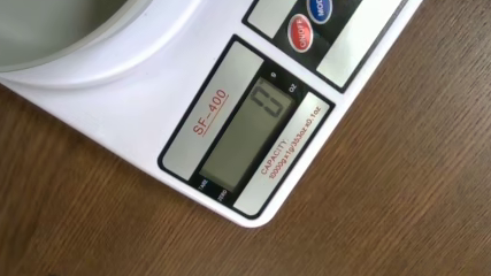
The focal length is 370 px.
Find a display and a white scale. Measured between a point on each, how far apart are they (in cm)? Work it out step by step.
Display: at (260, 115), depth ≈ 17.1 cm
White scale: at (214, 91), depth ≈ 16.6 cm
Difference across the image ≈ 2.3 cm
Depth difference = 17.1 − 16.6 = 0.5 cm
Straight-line distance = √(difference across the image² + depth difference²) = √(2.3² + 0.5²) = 2.4 cm
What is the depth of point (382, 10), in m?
0.16
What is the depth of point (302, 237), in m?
0.20
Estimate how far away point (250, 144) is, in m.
0.17
